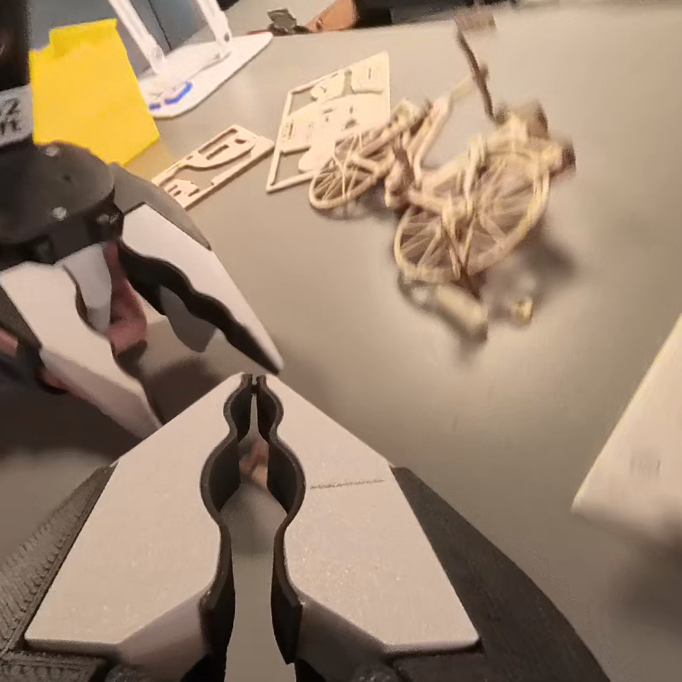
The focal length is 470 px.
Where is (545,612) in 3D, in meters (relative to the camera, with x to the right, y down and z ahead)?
(0.029, 0.040, 0.069)

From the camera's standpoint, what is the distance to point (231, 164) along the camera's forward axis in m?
0.426

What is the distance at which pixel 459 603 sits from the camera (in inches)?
2.68

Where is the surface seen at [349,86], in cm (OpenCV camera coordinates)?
(0.0, -20.5, 44.6)

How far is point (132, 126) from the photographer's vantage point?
0.500m

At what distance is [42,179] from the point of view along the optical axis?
0.208 meters

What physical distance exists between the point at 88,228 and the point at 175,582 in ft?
0.640

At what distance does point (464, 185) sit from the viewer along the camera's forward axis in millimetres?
251

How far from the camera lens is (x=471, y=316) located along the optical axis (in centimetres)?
22.1

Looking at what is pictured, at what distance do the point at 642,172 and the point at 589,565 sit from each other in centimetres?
19.3

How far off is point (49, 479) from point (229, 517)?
0.396 ft

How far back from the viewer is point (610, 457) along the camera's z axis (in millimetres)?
166

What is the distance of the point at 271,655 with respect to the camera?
0.473 ft

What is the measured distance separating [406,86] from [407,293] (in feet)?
0.750

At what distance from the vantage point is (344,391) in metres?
0.218

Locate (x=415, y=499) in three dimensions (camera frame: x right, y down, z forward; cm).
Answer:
(1.3, 3.0, 8.9)
